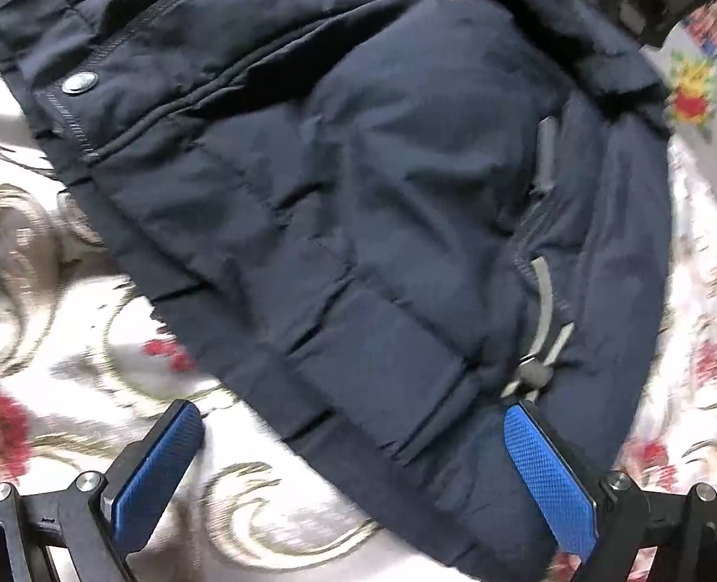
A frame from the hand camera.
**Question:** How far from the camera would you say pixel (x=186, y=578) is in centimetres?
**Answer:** 6.6

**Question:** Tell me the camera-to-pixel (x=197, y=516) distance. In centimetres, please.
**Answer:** 7.5

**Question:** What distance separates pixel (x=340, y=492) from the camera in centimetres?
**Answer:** 8.6

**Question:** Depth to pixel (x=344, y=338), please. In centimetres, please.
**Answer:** 9.1

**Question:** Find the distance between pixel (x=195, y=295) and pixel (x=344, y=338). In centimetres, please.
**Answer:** 4.0

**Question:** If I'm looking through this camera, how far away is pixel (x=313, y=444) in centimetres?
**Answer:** 8.7

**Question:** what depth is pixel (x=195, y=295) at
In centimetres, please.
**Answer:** 8.7

